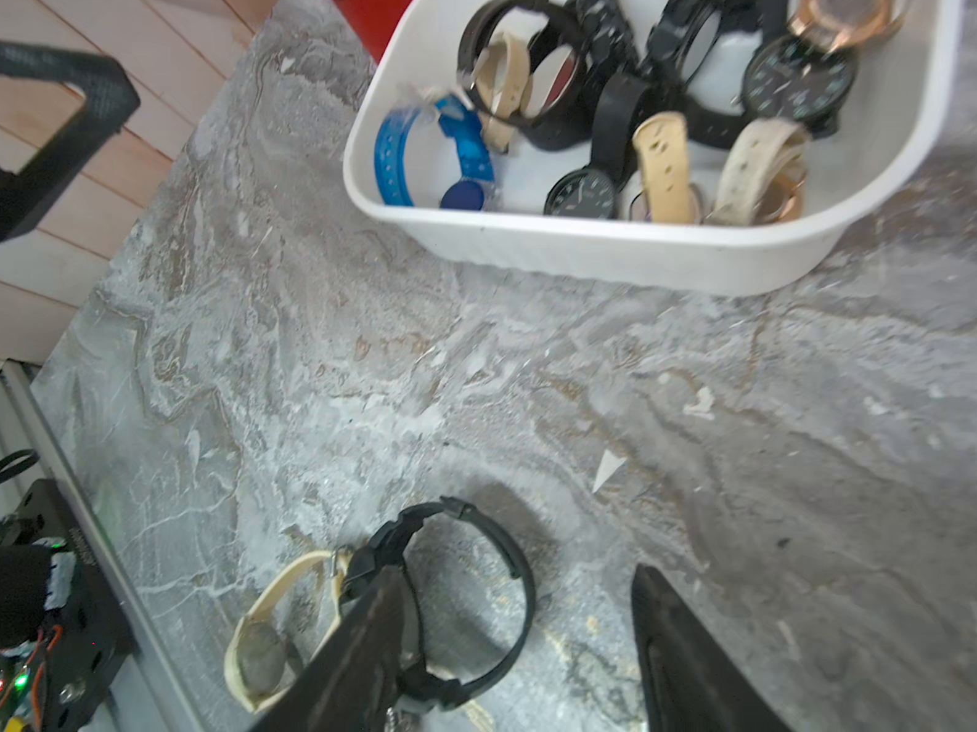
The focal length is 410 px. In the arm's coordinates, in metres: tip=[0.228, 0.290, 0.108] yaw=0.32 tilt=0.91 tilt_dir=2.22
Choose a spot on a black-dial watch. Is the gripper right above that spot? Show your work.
Black-dial watch: at (799, 81)
Spot straight below the gripper: (610, 566)
Gap right in the picture: about 0.098 m
Gap up in the picture: about 0.171 m
Picture right, in the arm's axes = (cos(yaw), sin(yaw)) = (cos(0.32), sin(0.32)) = (0.949, 0.315)
Picture up, in the arm's axes = (-sin(yaw), cos(yaw)) = (-0.315, 0.949)
Move = gap right * picture right + gap up * picture up = 0.098 * (0.949, 0.315) + 0.171 * (-0.315, 0.949) = (0.039, 0.193) m
New position = tip + move = (0.228, 0.290) + (0.039, 0.193) = (0.267, 0.483) m
Length of the move = sqrt(0.039^2 + 0.193^2) = 0.197 m
Lined up (within 0.02 m)? 0.197 >= 0.02, so no
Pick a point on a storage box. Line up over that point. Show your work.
Storage box: at (622, 245)
Spot straight below the gripper: (610, 566)
Gap right in the picture: about 0.025 m
Gap up in the picture: about 0.105 m
Picture right, in the arm's axes = (cos(yaw), sin(yaw)) = (cos(0.32), sin(0.32)) = (0.949, 0.315)
Picture up, in the arm's axes = (-sin(yaw), cos(yaw)) = (-0.315, 0.949)
Move = gap right * picture right + gap up * picture up = 0.025 * (0.949, 0.315) + 0.105 * (-0.315, 0.949) = (-0.009, 0.108) m
New position = tip + move = (0.228, 0.290) + (-0.009, 0.108) = (0.219, 0.398) m
Length of the move = sqrt((-0.009)^2 + 0.108^2) = 0.108 m
Already lined up (within 0.02 m)? 0.108 >= 0.02, so no
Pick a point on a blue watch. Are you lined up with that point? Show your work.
Blue watch: at (466, 196)
Spot straight below the gripper: (610, 566)
Gap right in the picture: about -0.064 m
Gap up in the picture: about 0.179 m
Picture right, in the arm's axes = (cos(yaw), sin(yaw)) = (cos(0.32), sin(0.32)) = (0.949, 0.315)
Picture up, in the arm's axes = (-sin(yaw), cos(yaw)) = (-0.315, 0.949)
Move = gap right * picture right + gap up * picture up = -0.064 * (0.949, 0.315) + 0.179 * (-0.315, 0.949) = (-0.117, 0.150) m
New position = tip + move = (0.228, 0.290) + (-0.117, 0.150) = (0.111, 0.440) m
Length of the move = sqrt((-0.117)^2 + 0.150^2) = 0.190 m
Lined up (within 0.02 m)? 0.190 >= 0.02, so no
